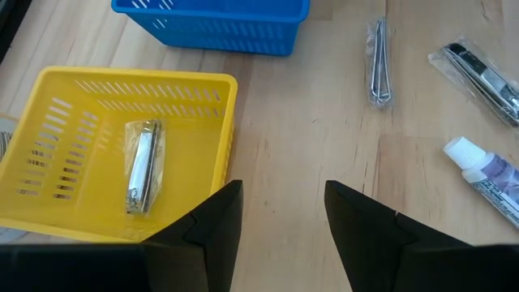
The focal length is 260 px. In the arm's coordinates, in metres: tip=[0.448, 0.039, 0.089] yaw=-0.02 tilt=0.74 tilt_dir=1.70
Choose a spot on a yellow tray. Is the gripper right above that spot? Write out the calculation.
Yellow tray: pixel (63, 182)
Going straight down, the gripper lands at: (293, 219)
Error right in the picture ≈ -0.182 m
Error up in the picture ≈ 0.030 m
Picture right, in the arm's axes = (cos(yaw), sin(yaw)) = (cos(-0.02), sin(-0.02)) = (1.000, -0.020)
Picture up, in the arm's axes = (-sin(yaw), cos(yaw)) = (0.020, 1.000)
Move = error right × picture right + error up × picture up = -0.182 × (1.000, -0.020) + 0.030 × (0.020, 1.000) = (-0.181, 0.034) m
New position = tip + move = (0.448, 0.039) + (-0.181, 0.034) = (0.267, 0.073) m
Length of the move = √((-0.181)² + 0.034²) = 0.184 m
Lined up (within 0.02 m)? 0.184 ≥ 0.02, so no
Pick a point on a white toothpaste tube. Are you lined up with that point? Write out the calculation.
White toothpaste tube: pixel (489, 173)
Going straight down, the gripper lands at: (293, 219)
Error right in the picture ≈ 0.128 m
Error up in the picture ≈ 0.025 m
Picture right, in the arm's axes = (cos(yaw), sin(yaw)) = (cos(-0.02), sin(-0.02)) = (1.000, -0.020)
Picture up, in the arm's axes = (-sin(yaw), cos(yaw)) = (0.020, 1.000)
Move = error right × picture right + error up × picture up = 0.128 × (1.000, -0.020) + 0.025 × (0.020, 1.000) = (0.129, 0.022) m
New position = tip + move = (0.448, 0.039) + (0.129, 0.022) = (0.577, 0.061) m
Length of the move = √(0.129² + 0.022²) = 0.131 m
Lined up (within 0.02 m)? 0.131 ≥ 0.02, so no
